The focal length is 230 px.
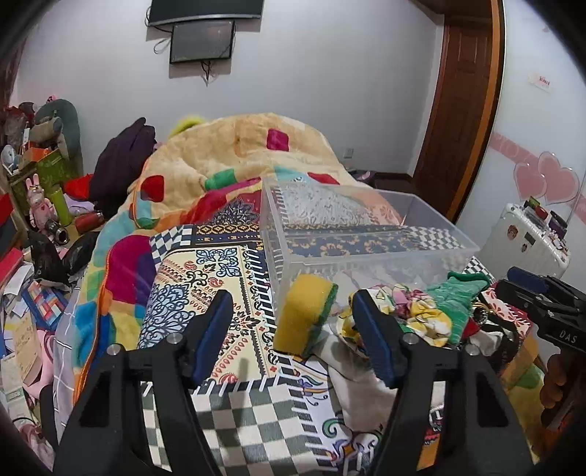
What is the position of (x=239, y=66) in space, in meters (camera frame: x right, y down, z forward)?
(-0.358, -1.120, 1.145)

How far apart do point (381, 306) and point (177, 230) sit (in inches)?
11.68

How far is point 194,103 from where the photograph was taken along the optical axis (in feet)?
3.95

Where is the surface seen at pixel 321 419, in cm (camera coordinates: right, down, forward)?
(2.0, 13.1, 12.1)

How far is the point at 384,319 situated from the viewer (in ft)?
0.28

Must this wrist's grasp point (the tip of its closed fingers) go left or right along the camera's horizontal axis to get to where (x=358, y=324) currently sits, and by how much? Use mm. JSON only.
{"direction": "right", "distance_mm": 31}

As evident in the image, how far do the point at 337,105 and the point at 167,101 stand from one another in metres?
1.26

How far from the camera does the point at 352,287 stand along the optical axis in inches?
7.39

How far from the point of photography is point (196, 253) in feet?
0.85

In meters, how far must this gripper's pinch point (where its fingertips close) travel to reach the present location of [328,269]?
0.04

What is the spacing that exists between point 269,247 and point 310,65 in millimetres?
1623

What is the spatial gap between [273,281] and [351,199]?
0.19 metres

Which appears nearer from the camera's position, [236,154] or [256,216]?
[256,216]

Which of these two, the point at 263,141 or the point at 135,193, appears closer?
the point at 135,193

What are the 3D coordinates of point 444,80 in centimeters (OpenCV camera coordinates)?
(143.4, -148.5, 138.1)

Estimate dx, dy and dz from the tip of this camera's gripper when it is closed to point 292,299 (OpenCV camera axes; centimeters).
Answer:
(0.0, 0.6, 1.2)

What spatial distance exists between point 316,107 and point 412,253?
1.66 meters

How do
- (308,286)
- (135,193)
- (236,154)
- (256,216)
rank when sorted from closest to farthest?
(308,286), (256,216), (135,193), (236,154)

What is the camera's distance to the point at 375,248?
12.59 inches

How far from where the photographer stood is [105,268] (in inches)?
13.87

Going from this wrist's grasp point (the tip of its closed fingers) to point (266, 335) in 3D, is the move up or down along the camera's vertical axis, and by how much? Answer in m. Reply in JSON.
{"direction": "down", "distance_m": 0.051}

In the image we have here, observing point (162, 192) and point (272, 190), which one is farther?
point (162, 192)

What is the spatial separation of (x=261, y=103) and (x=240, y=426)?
1.66m

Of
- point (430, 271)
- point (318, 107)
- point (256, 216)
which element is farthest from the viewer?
point (318, 107)

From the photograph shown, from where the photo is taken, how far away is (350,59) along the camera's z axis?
129.1 cm

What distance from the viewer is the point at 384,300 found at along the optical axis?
0.500ft

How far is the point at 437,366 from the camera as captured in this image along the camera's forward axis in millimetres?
58
